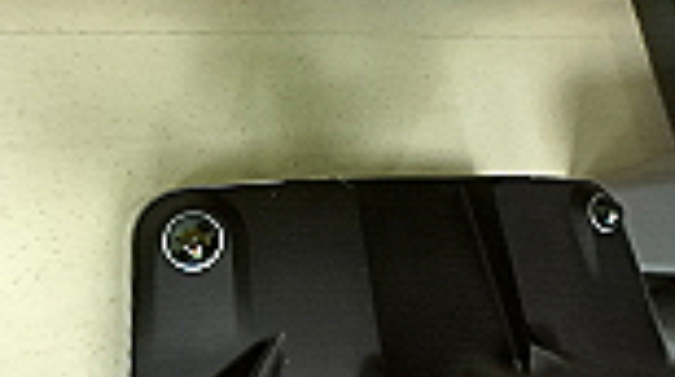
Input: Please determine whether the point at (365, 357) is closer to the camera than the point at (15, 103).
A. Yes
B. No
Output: A. Yes
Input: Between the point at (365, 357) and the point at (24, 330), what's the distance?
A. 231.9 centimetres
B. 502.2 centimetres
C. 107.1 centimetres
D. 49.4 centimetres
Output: D. 49.4 centimetres
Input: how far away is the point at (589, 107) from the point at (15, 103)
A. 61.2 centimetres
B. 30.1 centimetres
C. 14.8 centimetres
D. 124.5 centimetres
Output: D. 124.5 centimetres
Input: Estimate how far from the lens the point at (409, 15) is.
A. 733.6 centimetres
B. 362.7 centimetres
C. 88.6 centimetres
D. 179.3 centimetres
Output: C. 88.6 centimetres
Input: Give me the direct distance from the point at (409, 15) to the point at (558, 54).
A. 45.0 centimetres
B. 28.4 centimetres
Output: A. 45.0 centimetres
